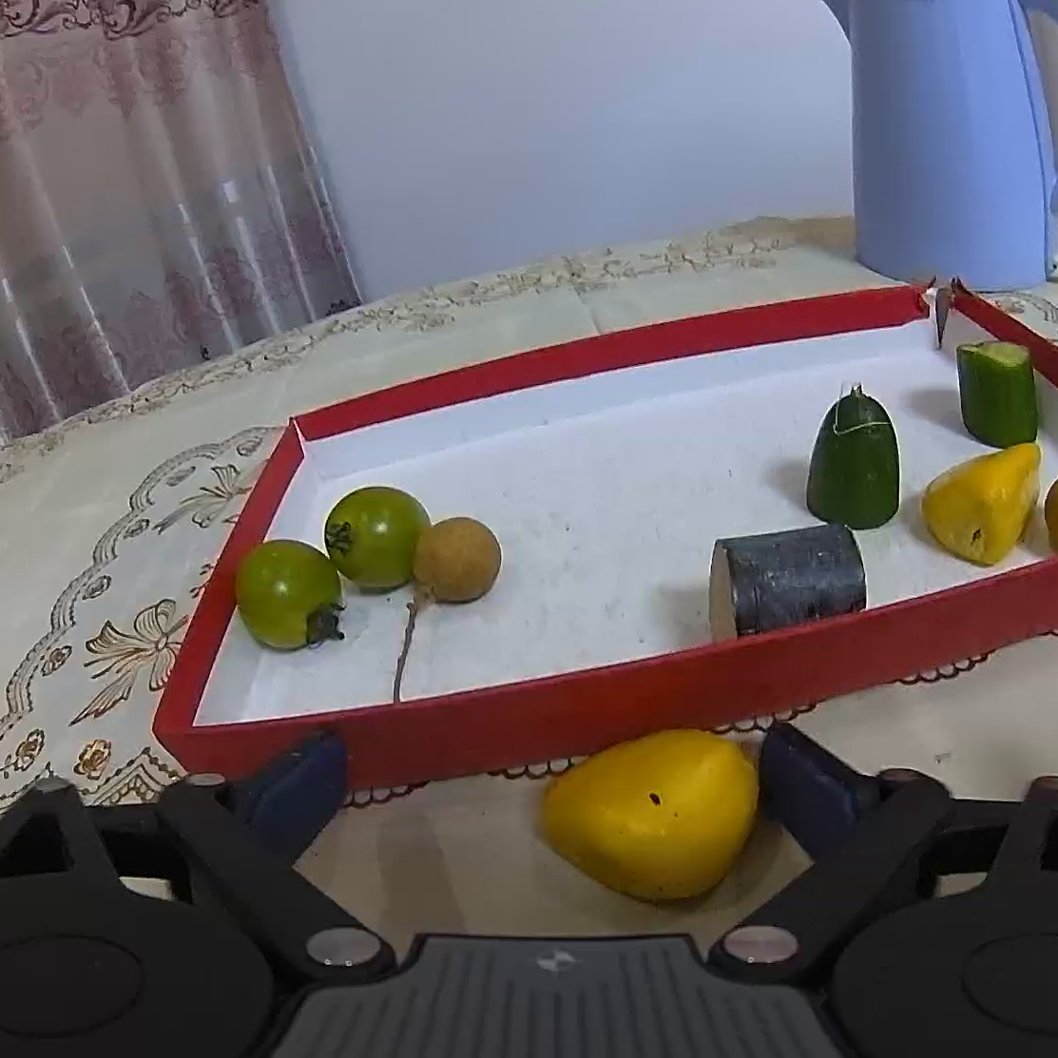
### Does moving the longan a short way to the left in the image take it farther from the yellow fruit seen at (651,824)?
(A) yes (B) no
(A) yes

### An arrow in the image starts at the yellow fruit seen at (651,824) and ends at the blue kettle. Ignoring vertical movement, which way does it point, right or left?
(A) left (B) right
(B) right

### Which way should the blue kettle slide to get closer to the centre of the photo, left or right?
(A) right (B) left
(B) left

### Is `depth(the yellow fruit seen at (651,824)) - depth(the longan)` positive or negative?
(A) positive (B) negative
(B) negative

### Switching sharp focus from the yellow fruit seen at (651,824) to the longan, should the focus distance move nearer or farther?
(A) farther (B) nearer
(A) farther

